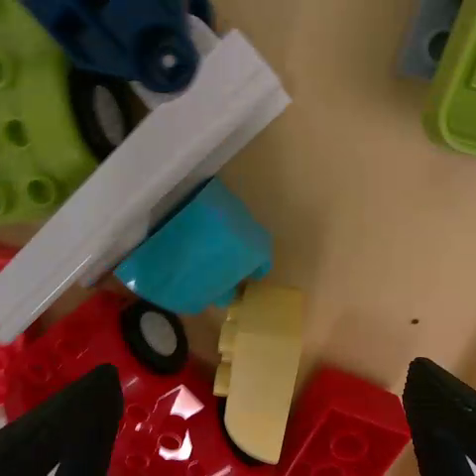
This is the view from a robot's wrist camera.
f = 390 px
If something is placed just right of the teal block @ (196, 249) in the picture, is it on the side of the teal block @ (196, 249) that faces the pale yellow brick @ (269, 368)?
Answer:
yes
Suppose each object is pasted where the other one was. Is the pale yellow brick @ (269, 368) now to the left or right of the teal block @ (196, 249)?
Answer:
left
